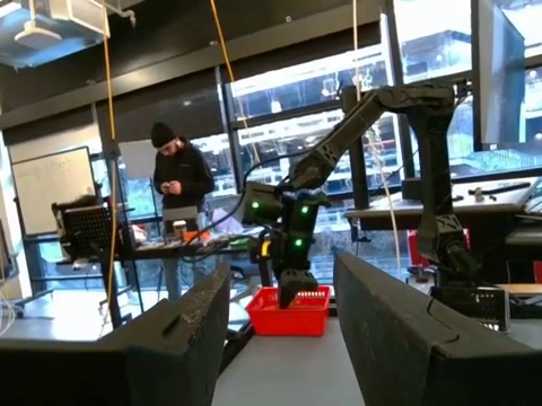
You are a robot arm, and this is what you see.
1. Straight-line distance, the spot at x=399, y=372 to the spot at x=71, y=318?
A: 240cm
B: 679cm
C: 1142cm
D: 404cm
D: 404cm
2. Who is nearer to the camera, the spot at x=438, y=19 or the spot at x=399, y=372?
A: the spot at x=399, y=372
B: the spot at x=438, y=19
A: the spot at x=399, y=372
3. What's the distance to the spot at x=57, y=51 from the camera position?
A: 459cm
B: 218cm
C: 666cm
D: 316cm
D: 316cm
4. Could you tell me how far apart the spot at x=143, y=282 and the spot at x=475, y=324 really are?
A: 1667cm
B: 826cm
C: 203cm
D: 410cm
D: 410cm
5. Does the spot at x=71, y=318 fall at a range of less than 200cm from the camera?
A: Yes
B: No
B: No
